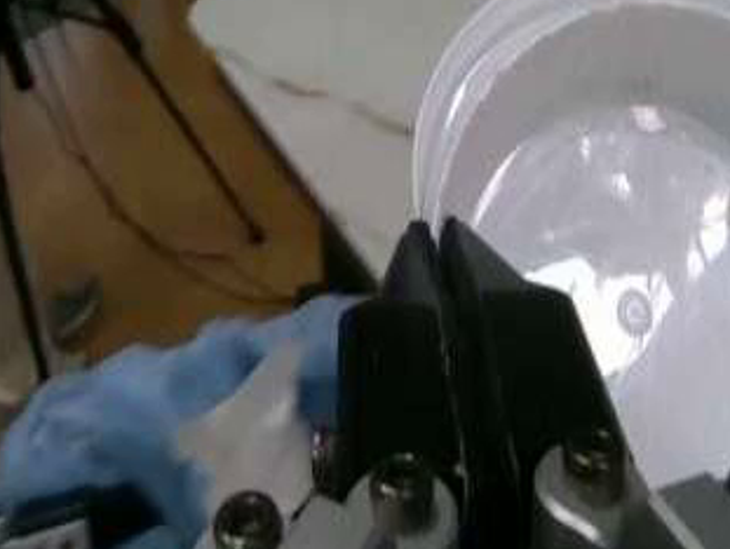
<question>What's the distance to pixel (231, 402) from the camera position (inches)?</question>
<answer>9.0 in</answer>
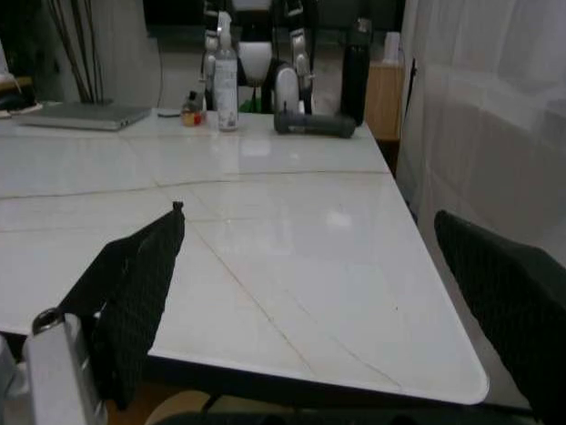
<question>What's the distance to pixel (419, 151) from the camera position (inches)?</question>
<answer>71.1 in</answer>
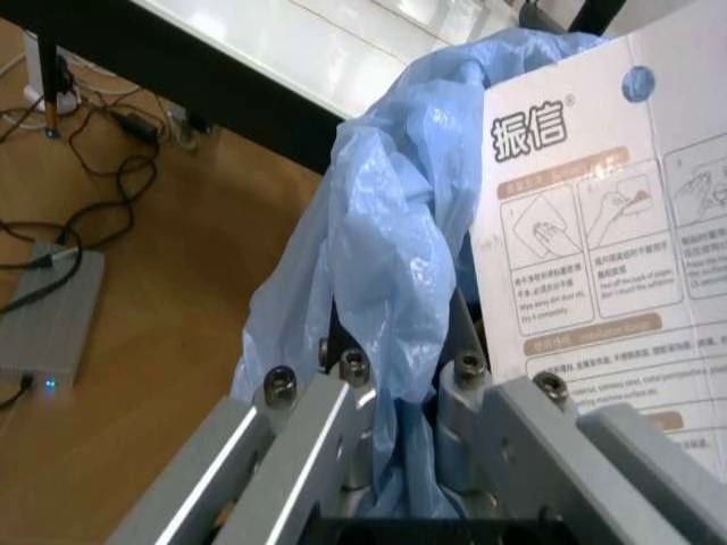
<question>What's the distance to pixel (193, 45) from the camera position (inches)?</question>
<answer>8.0 in</answer>
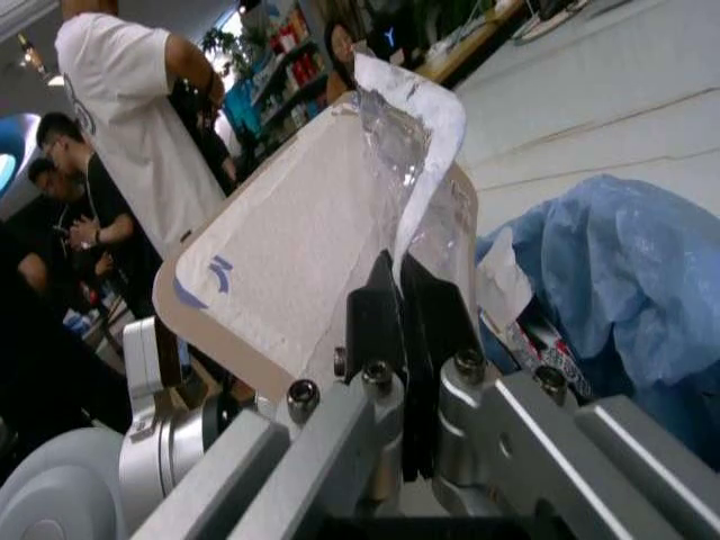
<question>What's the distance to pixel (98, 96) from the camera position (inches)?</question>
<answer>43.7 in</answer>
